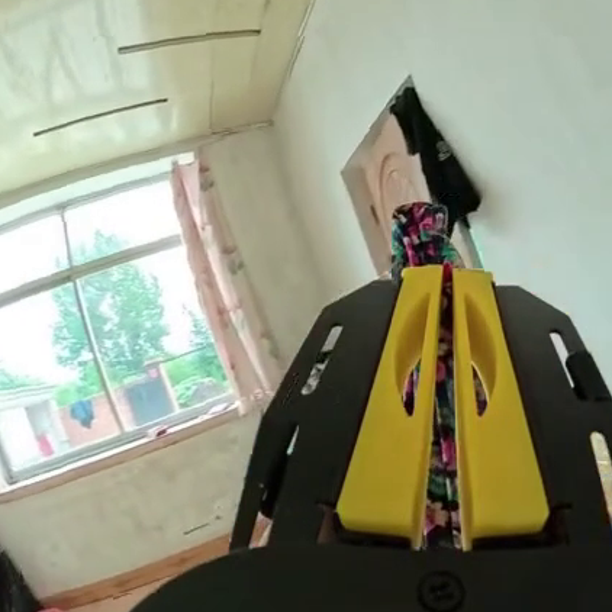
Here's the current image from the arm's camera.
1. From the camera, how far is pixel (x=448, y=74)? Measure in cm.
106.8 cm
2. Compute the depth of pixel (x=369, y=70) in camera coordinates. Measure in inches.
59.1 in
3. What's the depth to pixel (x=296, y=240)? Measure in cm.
296.5 cm
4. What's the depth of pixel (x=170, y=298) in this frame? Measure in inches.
122.2 in
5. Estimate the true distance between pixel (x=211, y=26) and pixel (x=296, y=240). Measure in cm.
153.8 cm
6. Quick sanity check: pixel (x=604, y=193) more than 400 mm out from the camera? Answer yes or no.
Yes
